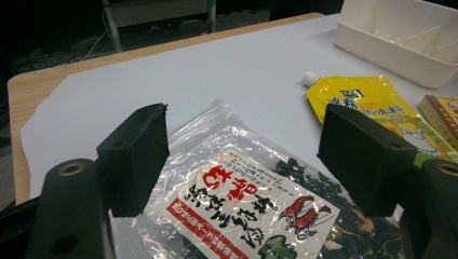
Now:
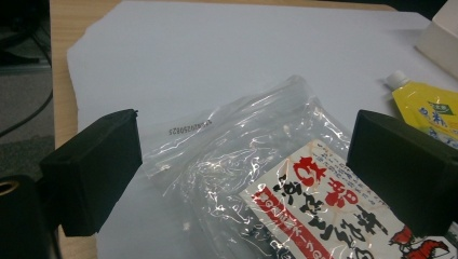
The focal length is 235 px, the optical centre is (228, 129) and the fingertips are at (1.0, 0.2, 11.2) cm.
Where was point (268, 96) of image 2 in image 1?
[189, 123]
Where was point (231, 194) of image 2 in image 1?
[150, 210]
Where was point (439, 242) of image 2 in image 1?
[323, 207]
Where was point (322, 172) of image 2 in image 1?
[228, 175]
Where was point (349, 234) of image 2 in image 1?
[244, 219]
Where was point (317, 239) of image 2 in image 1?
[216, 228]
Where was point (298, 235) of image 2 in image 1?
[200, 229]
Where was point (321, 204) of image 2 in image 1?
[223, 201]
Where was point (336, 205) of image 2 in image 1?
[236, 198]
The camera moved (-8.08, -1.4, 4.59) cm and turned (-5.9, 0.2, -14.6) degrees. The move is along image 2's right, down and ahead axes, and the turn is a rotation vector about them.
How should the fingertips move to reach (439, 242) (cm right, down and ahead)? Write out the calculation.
Same point in image 1: (323, 207)
Lens distortion: small
Without the rotation = (323, 207) rotated by (5.9, -0.2, 14.6) degrees = (300, 201)
Shift in x = 300 - 439 = -139 px
Pixels from centre = 300 - 228 = 72 px
Depth = (focal length * move right - pixels from centre * move ahead) / shift = (235 * (-8.08) - 72 * 4.59) / (-139) = (-1898.8 - 330.48) / (-139) = -2229.28 / (-139) = 16.0 cm
Right of the camera = (x - centre x) * depth / focal length = (439 - 228) * 16.0 / 235 = 14.4 cm
Down from the camera = (y - centre y) * depth / focal length = (242 - 129) * 16.0 / 235 = 7.7 cm
From the fingertips = (right, down, depth) - fingertips = (14.4, 7.7, 16.0) - (1.0, 0.2, 11.2) = (13.4, 7.5, 4.8) cm
Between the fingers? no
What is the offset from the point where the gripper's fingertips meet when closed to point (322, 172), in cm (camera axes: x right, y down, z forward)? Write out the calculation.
Same point in image 1: (228, 175)
Lens distortion: small
Without the rotation = (228, 175) rotated by (5.9, -0.2, 14.6) degrees = (219, 149)
Shift in x = 219 - 322 = -103 px
Pixels from centre = 219 - 228 = -9 px
Depth = (focal length * move right - pixels from centre * move ahead) / shift = (235 * (-8.08) - (-9) * 4.59) / (-103) = (-1898.8 - (-41.31)) / (-103) = -1857.49 / (-103) = 18.0 cm
Right of the camera = (x - centre x) * depth / focal length = (322 - 228) * 18.0 / 235 = 7.2 cm
Down from the camera = (y - centre y) * depth / focal length = (172 - 129) * 18.0 / 235 = 3.3 cm
From the fingertips = (right, down, depth) - fingertips = (7.2, 3.3, 18.0) - (1.0, 0.2, 11.2) = (6.2, 3.1, 6.8) cm
Between the fingers? no
